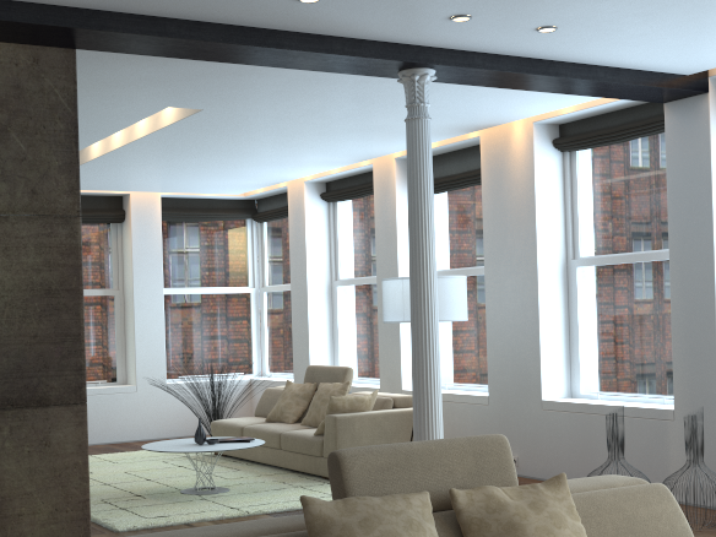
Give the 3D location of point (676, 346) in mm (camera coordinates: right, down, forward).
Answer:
(2283, 566, 8006)

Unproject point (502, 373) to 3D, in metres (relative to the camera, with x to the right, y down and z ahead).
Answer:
(1.26, 0.92, 9.62)

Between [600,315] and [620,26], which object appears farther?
[600,315]

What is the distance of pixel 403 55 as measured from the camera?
21.1 ft

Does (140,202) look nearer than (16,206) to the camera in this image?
No

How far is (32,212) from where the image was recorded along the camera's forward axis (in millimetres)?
5614

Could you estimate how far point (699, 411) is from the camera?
708 cm

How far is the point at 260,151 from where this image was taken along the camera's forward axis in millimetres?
10190

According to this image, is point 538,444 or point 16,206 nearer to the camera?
point 16,206

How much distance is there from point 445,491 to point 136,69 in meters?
3.79

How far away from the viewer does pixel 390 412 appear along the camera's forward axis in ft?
31.1

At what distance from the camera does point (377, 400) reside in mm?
9802

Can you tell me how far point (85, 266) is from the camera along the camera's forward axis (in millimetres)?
13053

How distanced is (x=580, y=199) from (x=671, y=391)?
6.01 feet

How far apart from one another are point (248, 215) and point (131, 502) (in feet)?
20.6

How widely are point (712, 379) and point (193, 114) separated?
13.9ft

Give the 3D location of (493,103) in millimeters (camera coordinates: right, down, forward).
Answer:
(1015, -1240, 8371)

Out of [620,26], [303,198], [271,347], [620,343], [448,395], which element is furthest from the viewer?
[271,347]

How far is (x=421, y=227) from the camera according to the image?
6.59 m

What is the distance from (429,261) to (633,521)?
2554 mm

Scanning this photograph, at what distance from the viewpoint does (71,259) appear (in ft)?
18.7

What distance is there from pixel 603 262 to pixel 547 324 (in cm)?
69

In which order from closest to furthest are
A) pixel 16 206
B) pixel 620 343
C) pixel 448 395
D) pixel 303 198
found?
pixel 16 206, pixel 620 343, pixel 448 395, pixel 303 198
